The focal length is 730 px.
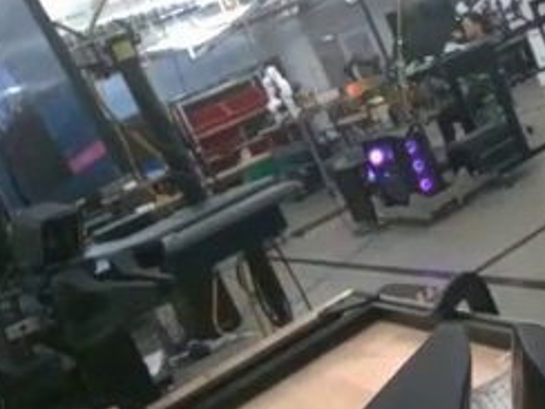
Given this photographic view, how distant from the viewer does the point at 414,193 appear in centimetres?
492.5

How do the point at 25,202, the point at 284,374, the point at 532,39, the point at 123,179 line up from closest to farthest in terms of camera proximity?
1. the point at 284,374
2. the point at 123,179
3. the point at 25,202
4. the point at 532,39

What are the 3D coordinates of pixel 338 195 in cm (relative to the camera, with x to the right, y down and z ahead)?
(54.4, -7.0, 586.4)

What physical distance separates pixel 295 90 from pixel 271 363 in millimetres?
5082

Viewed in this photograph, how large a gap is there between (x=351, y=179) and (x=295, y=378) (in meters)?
4.69

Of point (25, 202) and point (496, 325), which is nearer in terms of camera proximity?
point (496, 325)

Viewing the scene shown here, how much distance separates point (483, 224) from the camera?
413.4 cm

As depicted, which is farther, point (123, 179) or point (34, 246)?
point (123, 179)

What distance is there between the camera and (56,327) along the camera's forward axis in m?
0.61

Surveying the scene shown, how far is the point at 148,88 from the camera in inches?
64.63

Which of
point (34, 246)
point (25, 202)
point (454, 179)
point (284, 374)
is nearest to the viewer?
point (34, 246)

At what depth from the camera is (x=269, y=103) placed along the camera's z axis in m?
5.84

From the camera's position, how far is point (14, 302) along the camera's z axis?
60.8 cm

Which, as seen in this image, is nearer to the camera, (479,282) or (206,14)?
(479,282)

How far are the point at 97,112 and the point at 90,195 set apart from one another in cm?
18.5

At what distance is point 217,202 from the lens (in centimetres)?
139.0

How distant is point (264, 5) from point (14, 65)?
4.88 metres

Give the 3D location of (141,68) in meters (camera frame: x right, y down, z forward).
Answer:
(-0.267, -0.289, 1.640)

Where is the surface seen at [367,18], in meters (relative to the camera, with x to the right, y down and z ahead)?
(0.750, -1.442, 5.666)

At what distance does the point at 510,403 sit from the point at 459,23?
515.8 centimetres

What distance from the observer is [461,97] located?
16.214 ft

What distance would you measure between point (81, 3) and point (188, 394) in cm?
517.6

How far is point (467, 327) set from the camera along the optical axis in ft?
2.16
